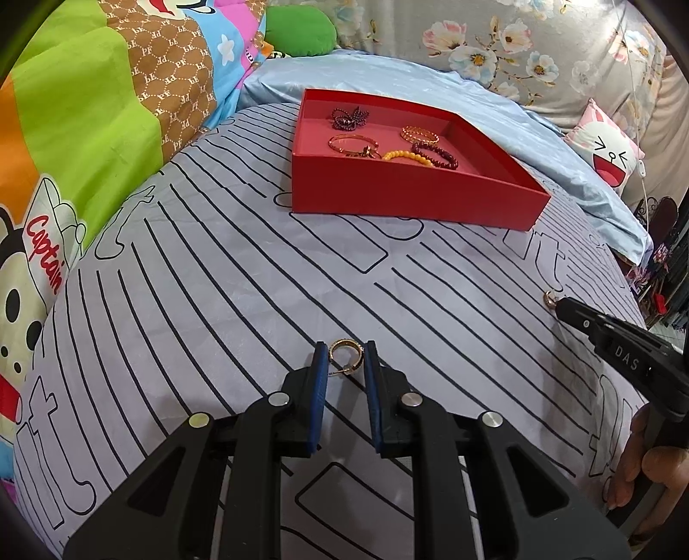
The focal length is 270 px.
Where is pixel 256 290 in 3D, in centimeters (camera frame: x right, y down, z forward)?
(-5.1, 0.6, 15.0)

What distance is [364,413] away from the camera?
4.57 inches

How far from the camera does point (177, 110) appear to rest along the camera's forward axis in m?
0.222

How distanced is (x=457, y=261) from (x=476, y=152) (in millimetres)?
218

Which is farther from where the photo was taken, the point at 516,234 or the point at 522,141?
the point at 522,141

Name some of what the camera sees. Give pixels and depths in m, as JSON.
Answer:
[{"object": "striped bed sheet", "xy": [214, 281], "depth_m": 0.148}, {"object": "pale grey bedsheet", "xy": [224, 300], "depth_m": 0.142}, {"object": "light blue satin cover", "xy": [387, 73], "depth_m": 0.587}, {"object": "red tray", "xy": [412, 199], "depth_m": 0.191}]

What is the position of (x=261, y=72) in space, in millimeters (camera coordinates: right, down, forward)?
(-176, -441, 416)

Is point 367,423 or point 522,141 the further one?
point 522,141

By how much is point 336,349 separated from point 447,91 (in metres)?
0.759

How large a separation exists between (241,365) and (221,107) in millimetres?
427

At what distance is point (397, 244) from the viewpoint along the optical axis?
0.188 metres

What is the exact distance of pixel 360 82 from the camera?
16.39 inches

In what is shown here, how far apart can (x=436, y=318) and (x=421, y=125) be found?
1.105 feet

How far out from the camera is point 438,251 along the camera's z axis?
190 millimetres

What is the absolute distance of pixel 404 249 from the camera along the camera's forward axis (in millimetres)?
186

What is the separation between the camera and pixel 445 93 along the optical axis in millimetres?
537

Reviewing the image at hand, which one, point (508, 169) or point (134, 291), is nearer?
point (134, 291)

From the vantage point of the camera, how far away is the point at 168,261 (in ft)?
0.495
